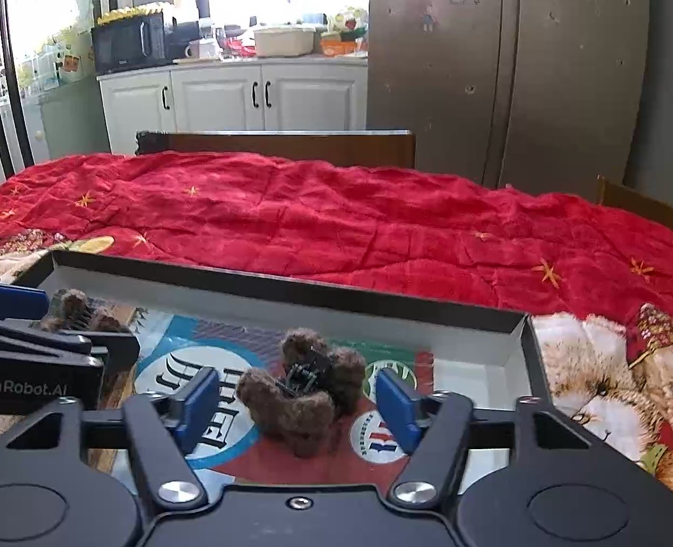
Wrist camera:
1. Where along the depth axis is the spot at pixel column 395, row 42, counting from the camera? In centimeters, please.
103.9
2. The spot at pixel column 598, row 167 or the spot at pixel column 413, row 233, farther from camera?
spot at pixel column 598, row 167
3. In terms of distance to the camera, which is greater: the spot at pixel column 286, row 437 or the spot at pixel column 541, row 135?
spot at pixel column 541, row 135
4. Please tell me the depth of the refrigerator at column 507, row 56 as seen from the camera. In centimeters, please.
98.7
